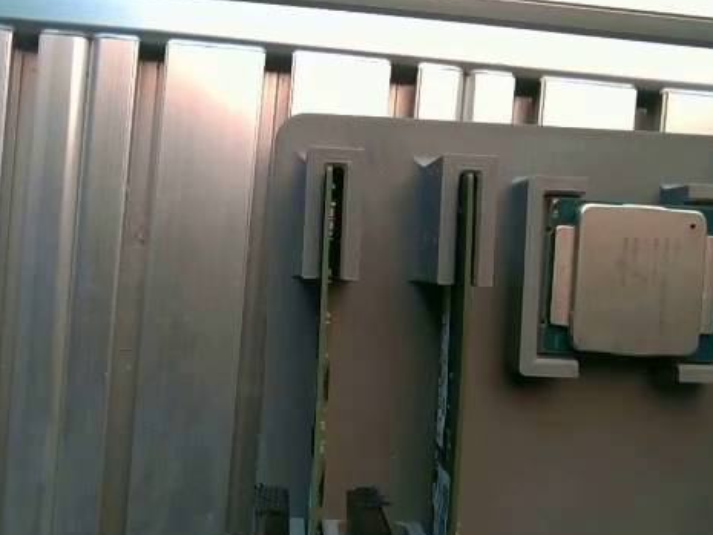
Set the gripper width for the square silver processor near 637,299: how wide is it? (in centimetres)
Approximately 3.8 centimetres
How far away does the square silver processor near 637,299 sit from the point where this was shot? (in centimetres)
Approximately 17.1 centimetres
